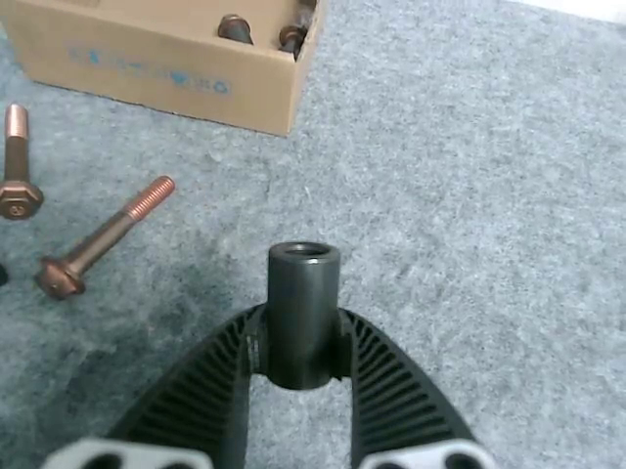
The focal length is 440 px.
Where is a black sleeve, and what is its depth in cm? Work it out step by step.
Position in the image: (304, 292)
Edge pixels: (303, 241), (303, 389)
Span in the image = 389 - 241 = 148 px
Real span ≈ 3.9 cm
Depth = focal length × real span / span in the image = 440 × 3.9 / 148 = 11.6 cm
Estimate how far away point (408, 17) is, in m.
0.347
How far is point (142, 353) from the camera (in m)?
0.174
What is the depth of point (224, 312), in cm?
18.8
